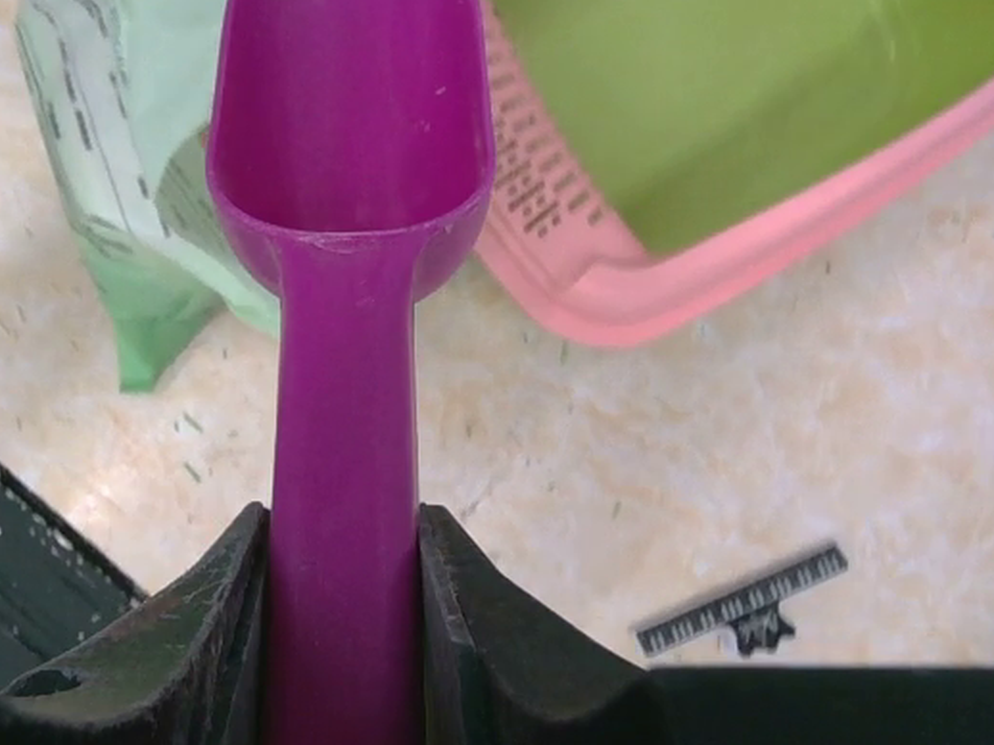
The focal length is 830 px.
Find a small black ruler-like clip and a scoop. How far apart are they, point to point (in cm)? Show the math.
Small black ruler-like clip: pixel (743, 609), depth ≈ 52.4 cm
Scoop: pixel (348, 158), depth ≈ 16.4 cm
Difference in the image plane ≈ 30.0 cm
Depth difference = 52.4 − 16.4 = 36.0 cm
Straight-line distance = √(difference in the image plane² + depth difference²) = √(30.0² + 36.0²) = 46.9 cm
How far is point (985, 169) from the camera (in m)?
0.551
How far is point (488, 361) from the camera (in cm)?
51.9
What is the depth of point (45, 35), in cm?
37.4
